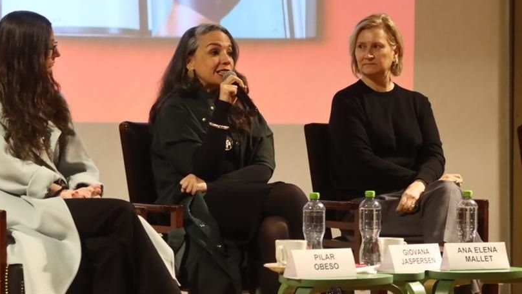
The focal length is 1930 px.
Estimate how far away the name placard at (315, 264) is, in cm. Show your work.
Opposite edges: (285, 266), (355, 264)
Actual size ≈ 19.2 cm
Size in pixels = √((355 − 285)² + (266 − 264)²) = 70 px
Distance = focal length × actual size ÷ size in pixels = 1930 × 19.2 ÷ 70 = 529.4 cm
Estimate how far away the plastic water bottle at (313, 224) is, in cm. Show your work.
Opposite edges: (313, 191), (313, 249)
Actual size ≈ 18.3 cm
Size in pixels = 249 − 191 = 58 px
Distance = focal length × actual size ÷ size in pixels = 1930 × 18.3 ÷ 58 = 608.9 cm
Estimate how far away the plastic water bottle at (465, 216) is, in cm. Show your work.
Opposite edges: (467, 189), (467, 242)
Actual size ≈ 17.9 cm
Size in pixels = 242 − 189 = 53 px
Distance = focal length × actual size ÷ size in pixels = 1930 × 17.9 ÷ 53 = 651.8 cm
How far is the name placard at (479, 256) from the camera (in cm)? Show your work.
Opposite edges: (442, 256), (507, 256)
Actual size ≈ 19.5 cm
Size in pixels = 507 − 442 = 65 px
Distance = focal length × actual size ÷ size in pixels = 1930 × 19.5 ÷ 65 = 579.0 cm
